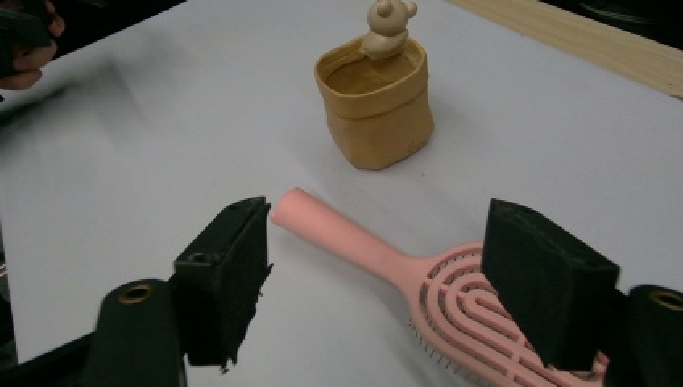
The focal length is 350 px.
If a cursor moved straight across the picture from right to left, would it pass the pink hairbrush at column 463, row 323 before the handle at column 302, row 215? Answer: Yes
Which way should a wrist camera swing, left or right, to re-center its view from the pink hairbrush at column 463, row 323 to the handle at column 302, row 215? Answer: Left
